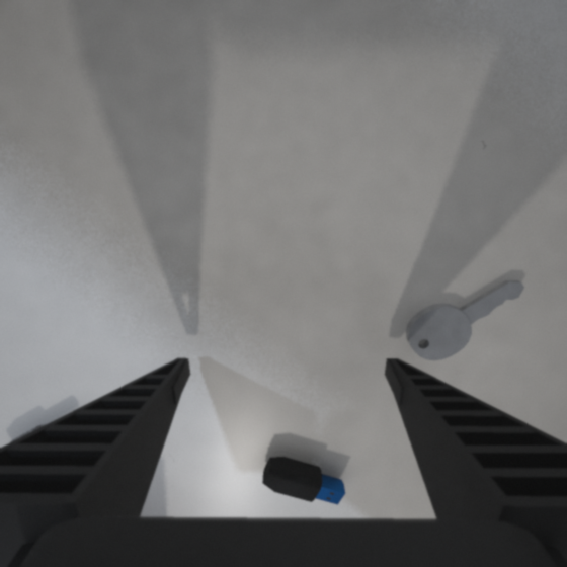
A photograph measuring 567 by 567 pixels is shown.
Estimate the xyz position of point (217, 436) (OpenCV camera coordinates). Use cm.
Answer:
(-2.9, 6.7, 13.9)

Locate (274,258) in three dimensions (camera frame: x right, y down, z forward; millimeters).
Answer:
(-3, -8, 108)

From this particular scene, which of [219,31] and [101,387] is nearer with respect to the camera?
[219,31]

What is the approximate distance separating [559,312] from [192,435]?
0.151m

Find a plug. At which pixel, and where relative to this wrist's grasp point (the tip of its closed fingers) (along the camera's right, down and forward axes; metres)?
[302, 481], offset (0.007, 0.054, 0.019)

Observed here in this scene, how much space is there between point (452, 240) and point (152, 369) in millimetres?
120

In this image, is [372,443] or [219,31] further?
[372,443]

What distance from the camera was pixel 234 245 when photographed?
0.106m

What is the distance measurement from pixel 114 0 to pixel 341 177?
0.075 meters

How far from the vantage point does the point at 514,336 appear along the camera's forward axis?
0.386 feet

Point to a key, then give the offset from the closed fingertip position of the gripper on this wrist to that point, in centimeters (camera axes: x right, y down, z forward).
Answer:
[455,322], offset (5.9, -1.6, -0.2)

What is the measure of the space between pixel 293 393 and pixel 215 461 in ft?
0.173

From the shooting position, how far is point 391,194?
0.099m

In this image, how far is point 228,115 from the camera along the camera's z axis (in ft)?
0.301

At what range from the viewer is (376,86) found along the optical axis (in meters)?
0.088

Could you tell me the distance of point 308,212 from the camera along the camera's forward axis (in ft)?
0.334

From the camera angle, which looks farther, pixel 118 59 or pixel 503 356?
pixel 503 356

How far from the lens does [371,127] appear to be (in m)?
0.092

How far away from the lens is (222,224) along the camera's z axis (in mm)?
104
